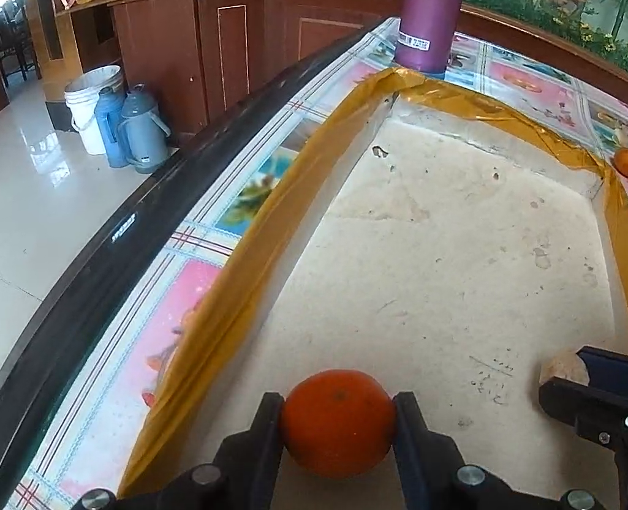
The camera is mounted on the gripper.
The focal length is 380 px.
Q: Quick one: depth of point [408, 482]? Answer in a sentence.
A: Point [408, 482] appears at a camera distance of 79 millimeters.
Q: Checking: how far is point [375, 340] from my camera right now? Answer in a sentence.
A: Point [375, 340] appears at a camera distance of 153 millimeters.
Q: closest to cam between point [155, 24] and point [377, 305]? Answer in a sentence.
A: Of point [155, 24] and point [377, 305], the shallower in depth is point [377, 305].
